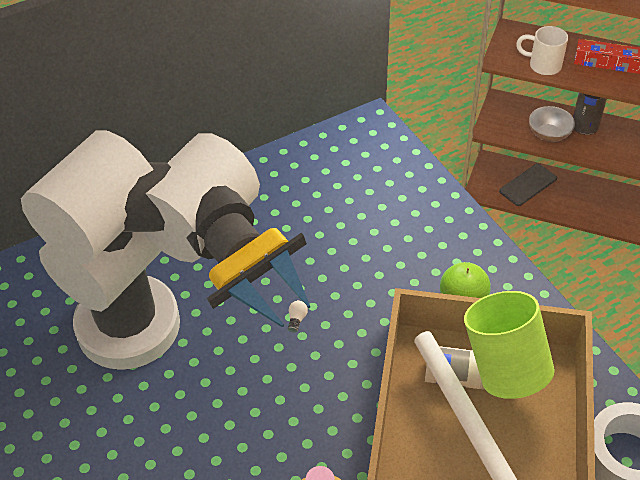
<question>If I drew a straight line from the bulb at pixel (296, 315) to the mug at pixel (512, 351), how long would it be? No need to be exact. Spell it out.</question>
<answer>Twenty-seven centimetres</answer>
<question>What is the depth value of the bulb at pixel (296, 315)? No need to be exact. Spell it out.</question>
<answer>One hundred four centimetres</answer>
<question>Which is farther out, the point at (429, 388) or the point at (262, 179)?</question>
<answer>The point at (262, 179)</answer>
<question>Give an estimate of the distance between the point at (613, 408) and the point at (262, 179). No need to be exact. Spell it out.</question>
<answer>Sixty-four centimetres</answer>
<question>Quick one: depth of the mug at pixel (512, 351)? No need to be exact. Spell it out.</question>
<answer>One hundred thirteen centimetres</answer>
